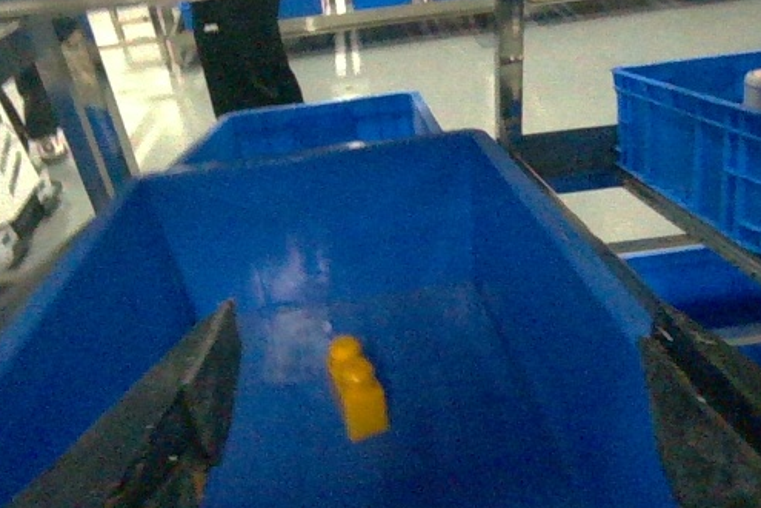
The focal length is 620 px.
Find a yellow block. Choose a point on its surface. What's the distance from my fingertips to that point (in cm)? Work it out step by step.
Where the fingertips would meet: at (435, 337), depth ≈ 10.0 cm
Yellow block: at (357, 388), depth ≈ 46.5 cm
Forward = object depth − fingertip depth = 46.5 − 10.0 = 36.5 cm
Right of the fingertips ≈ -2.7 cm
Down from the fingertips ≈ 12.1 cm
Distance = √(forward² + right² + down²) = √(36.5² + (-2.7)² + 12.1²) = 38.5 cm
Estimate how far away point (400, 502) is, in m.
0.427
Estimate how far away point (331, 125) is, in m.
1.005
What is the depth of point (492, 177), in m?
0.533
